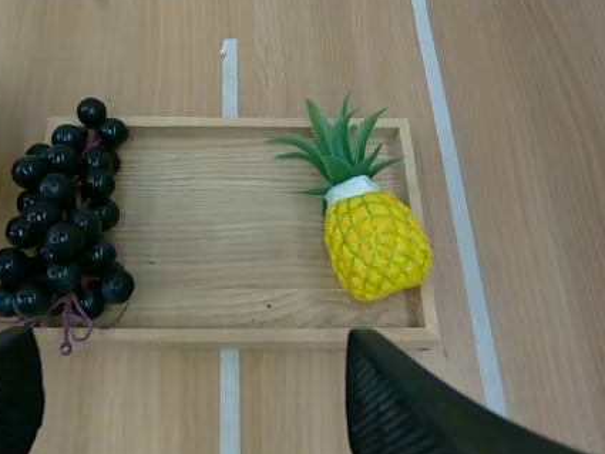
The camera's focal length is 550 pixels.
does the tray at (224,221) sit further than 500 millimetres away from the lens
=> no
Can you tell how far the grapes at (60,234) is from the camera in mm? Reply in plain English.
=> Roughly 297 millimetres.
Depth to the point at (493,345), please. Give it in mm. Reply in plain English.
=> I'd estimate 370 millimetres.
How far is the point at (116,100) from me, looking through this camera in mm? Reply in plain English.
=> Around 417 millimetres.
i need the depth for the point at (358,199)
Give it in mm. Reply in plain English.
=> 335 millimetres from the camera.
I want to know how far the point at (316,376) is from the camera. Give it in mm. Reply in plain English.
=> Looks like 353 millimetres.
am i right that the point at (451,7) is further from camera than the point at (457,440)
=> yes
Estimate the camera's range to the point at (521,37). Give it in mm. Reply in plain English.
=> About 471 millimetres.
